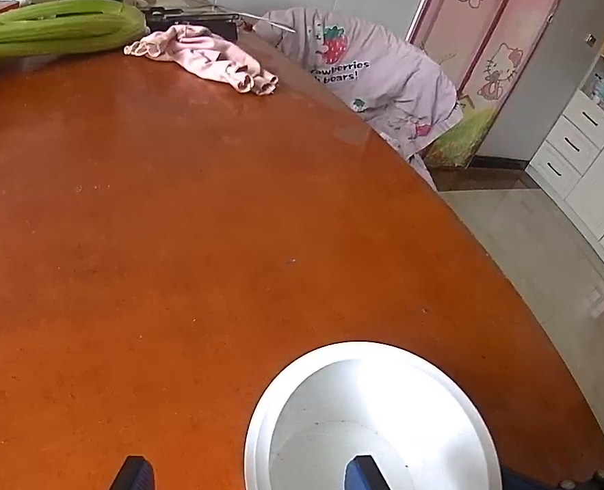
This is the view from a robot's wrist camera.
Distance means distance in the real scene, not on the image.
distance from the spot at pixel (285, 222) to the spot at pixel (369, 78): 99.7cm
distance the spot at pixel (319, 320) to the spot at pixel (516, 430): 15.2cm
distance between the spot at pixel (234, 390) and the spot at pixel (572, 289): 240.2cm
range to the spot at pixel (516, 430): 23.2cm
distance from camera to the spot at pixel (285, 222): 30.1cm
